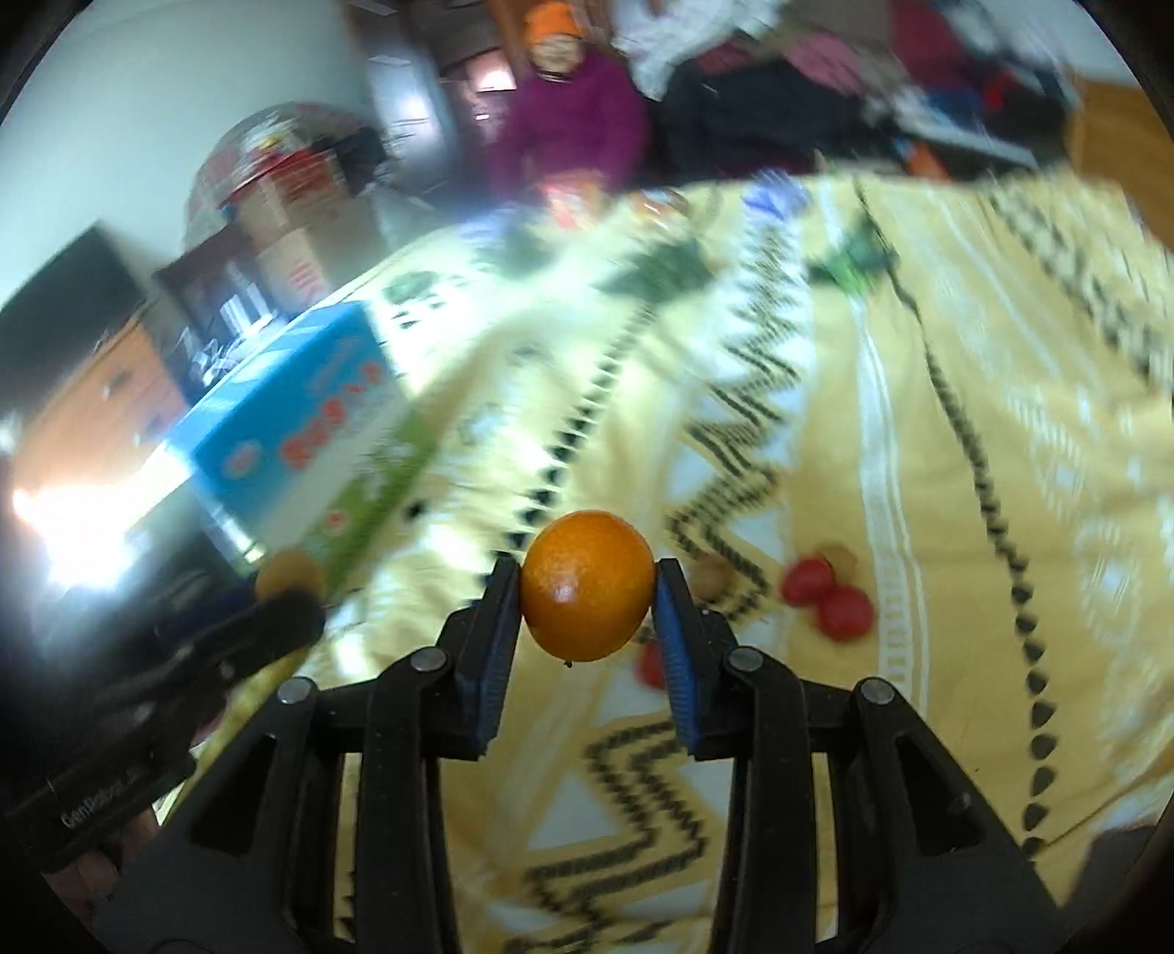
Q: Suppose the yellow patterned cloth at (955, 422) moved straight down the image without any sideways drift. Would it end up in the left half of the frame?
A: No
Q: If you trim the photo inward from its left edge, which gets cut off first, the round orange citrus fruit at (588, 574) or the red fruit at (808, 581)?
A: The round orange citrus fruit
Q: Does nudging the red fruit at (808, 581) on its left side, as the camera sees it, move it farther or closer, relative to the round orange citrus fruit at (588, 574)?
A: Farther
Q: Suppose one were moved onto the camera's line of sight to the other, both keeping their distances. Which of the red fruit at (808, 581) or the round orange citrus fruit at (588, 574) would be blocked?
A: The red fruit
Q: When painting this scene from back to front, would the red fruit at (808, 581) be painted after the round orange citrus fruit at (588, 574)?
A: No
